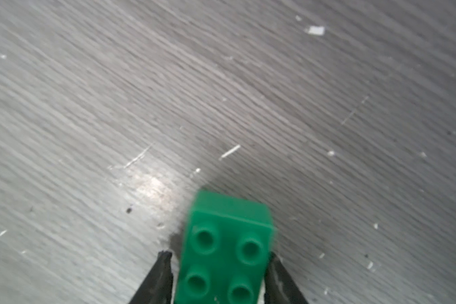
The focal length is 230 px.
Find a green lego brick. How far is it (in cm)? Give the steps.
Position in the image: (230, 227)
Opposite edges: (181, 260), (262, 277)
Size in pixels = sqrt((262 - 181)**2 + (277 - 260)**2) = 83 px
Actual size ~ 3.0 cm
Depth = focal length * actual size / size in pixels = 230 * 3.0 / 83 = 8.3 cm
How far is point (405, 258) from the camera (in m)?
0.096
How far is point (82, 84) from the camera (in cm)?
9.7
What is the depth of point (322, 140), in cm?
9.3
